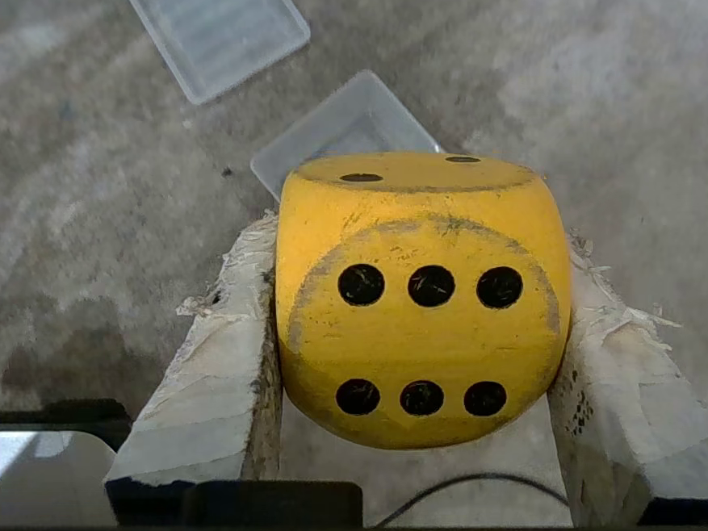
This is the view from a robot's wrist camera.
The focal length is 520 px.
[INFO] measured depth of the surface at 326,37: 700mm
[INFO] depth at the surface at 142,240: 666mm
[INFO] direct distance the surface at 142,240–the surface at 162,332: 121mm
[INFO] lens-to-surface at 534,476 distance: 585mm
[INFO] depth at the surface at 60,82: 716mm
